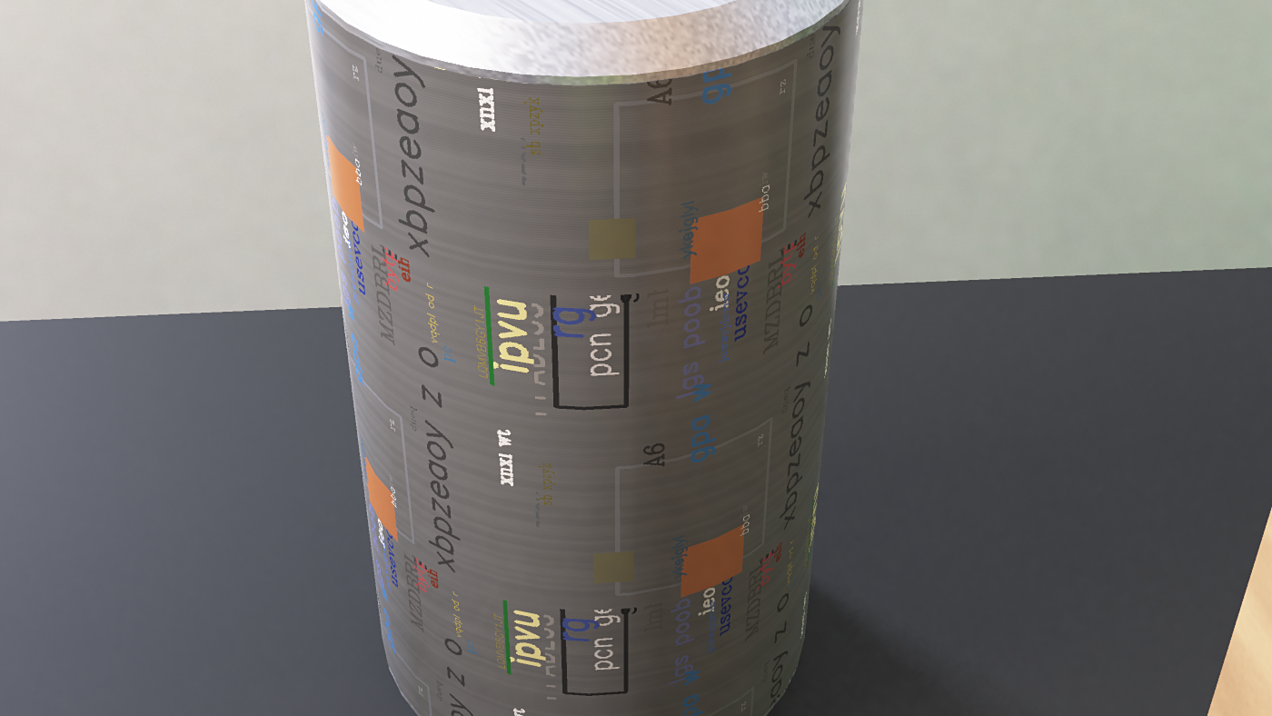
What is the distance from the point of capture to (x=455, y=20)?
0.185 m

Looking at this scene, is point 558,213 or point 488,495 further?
point 488,495

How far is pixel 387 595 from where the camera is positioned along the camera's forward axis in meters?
0.254

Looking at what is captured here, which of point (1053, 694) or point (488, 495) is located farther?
point (1053, 694)

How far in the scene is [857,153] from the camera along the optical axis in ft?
1.984

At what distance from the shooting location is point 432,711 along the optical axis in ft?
0.843

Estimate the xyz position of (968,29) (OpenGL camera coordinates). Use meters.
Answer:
(0.108, 0.107, -0.579)

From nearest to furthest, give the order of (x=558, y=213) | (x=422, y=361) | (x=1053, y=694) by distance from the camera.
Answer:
(x=558, y=213), (x=422, y=361), (x=1053, y=694)

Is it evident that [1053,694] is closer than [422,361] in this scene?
No

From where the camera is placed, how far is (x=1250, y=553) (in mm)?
295

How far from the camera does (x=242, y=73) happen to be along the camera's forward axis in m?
0.568

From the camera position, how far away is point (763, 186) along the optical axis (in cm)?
19.8

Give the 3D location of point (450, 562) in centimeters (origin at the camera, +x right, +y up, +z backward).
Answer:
(-2.4, -2.7, -23.3)

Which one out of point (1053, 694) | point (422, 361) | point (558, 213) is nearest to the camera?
point (558, 213)

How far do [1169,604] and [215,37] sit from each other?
377 millimetres

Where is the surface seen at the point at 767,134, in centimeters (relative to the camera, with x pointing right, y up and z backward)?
(1.4, 2.5, -19.4)

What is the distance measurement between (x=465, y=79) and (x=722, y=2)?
0.093ft

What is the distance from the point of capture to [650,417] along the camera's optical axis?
212 mm

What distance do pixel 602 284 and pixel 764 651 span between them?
7.6 centimetres

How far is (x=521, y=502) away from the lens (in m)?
0.220

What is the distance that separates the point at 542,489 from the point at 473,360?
0.066 ft

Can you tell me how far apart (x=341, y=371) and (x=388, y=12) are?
152mm

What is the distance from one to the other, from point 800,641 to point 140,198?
1.279ft
